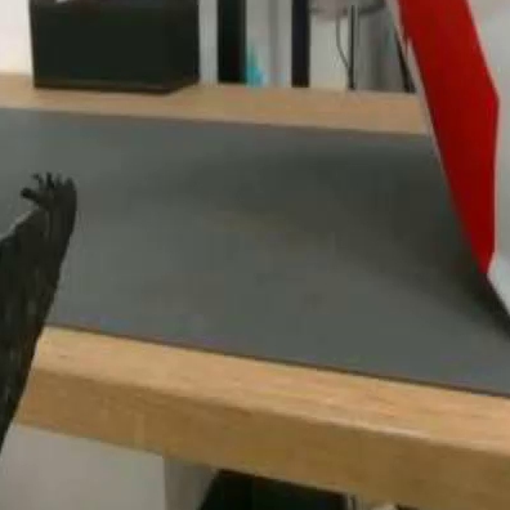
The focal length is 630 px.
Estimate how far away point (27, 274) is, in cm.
10.6
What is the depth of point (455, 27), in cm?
28.8
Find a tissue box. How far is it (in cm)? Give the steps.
Location: (99, 41)
Edge pixels: (31, 43), (198, 43)
Apparent size = 198 − 31 = 167 px
Actual size ≈ 22.7 cm
Depth = focal length × actual size ÷ apparent size = 630 × 22.7 ÷ 167 = 85.6 cm
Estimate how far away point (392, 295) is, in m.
0.330
